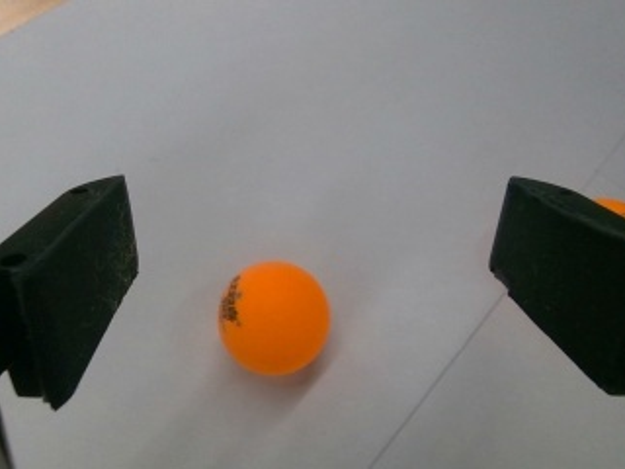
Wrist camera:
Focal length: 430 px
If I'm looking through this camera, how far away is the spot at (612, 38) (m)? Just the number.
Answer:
0.271
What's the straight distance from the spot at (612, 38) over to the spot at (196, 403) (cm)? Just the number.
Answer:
31.4
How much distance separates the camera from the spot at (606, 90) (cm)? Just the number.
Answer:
24.8
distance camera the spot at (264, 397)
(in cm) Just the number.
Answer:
15.7
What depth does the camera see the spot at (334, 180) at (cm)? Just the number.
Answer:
20.5
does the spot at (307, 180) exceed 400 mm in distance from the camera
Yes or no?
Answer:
No.
